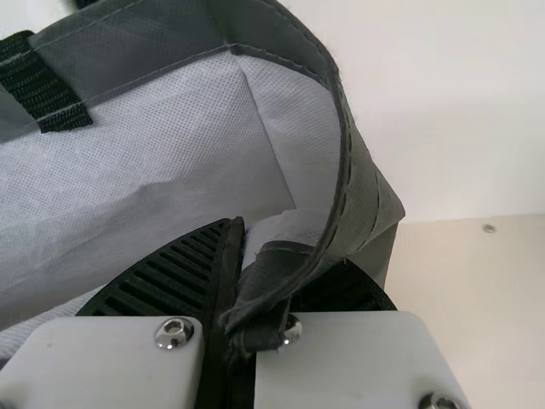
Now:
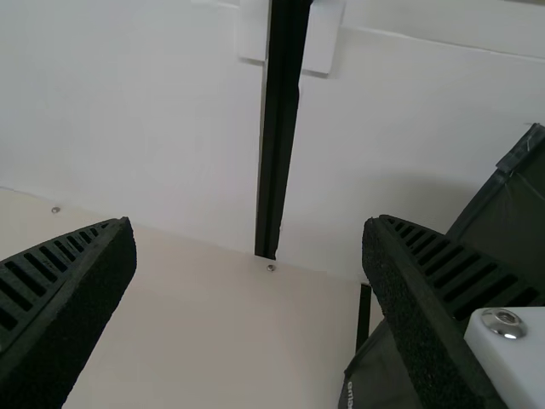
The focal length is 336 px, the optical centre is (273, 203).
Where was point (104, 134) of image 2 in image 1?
out of view
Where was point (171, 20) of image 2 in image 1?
out of view
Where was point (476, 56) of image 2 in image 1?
out of view
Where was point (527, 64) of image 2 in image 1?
out of view
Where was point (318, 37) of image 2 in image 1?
out of view
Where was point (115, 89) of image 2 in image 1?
out of view
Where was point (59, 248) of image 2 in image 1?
on the gripper
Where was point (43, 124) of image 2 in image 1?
out of view
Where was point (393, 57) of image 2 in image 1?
out of view
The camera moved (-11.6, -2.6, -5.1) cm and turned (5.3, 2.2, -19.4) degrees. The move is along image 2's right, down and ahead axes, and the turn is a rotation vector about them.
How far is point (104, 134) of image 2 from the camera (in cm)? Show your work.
Match in image 1: out of view, so can't triangulate
Depth by eye ≈ 50.3 cm
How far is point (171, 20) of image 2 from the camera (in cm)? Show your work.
Match in image 1: out of view, so can't triangulate
Depth by eye ≈ 35.8 cm
